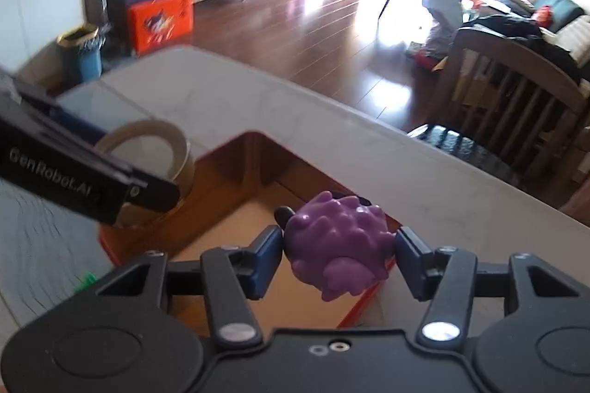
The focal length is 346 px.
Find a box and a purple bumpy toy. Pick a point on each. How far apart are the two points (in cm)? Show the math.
Box: at (237, 171), depth ≈ 33.7 cm
Purple bumpy toy: at (337, 244), depth ≈ 12.3 cm
Offset in the image plane ≈ 10.6 cm
Depth offset = 33.7 − 12.3 = 21.4 cm
Straight-line distance = √(offset in the image plane² + depth offset²) = √(10.6² + 21.4²) = 23.9 cm
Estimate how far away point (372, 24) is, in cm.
298.9
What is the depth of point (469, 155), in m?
1.046
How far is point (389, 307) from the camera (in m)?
0.278
